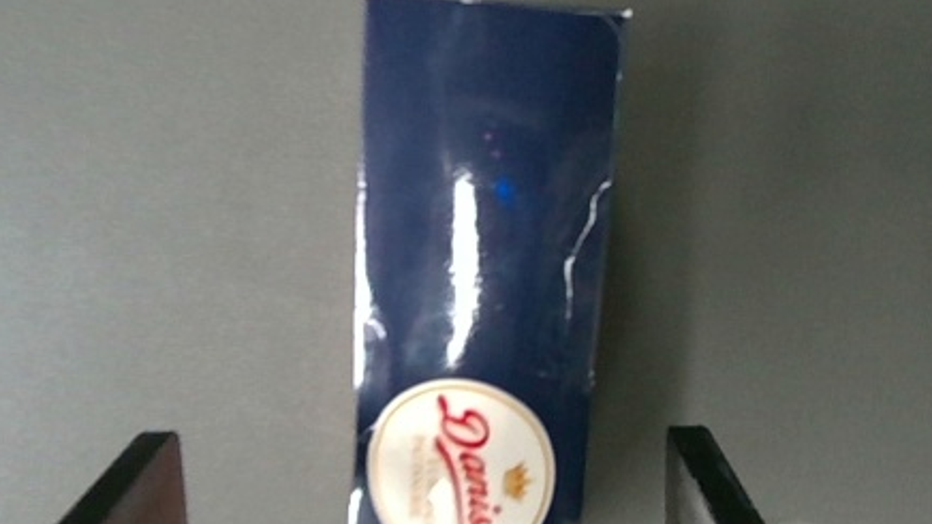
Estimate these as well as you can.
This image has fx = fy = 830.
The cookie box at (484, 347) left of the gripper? no
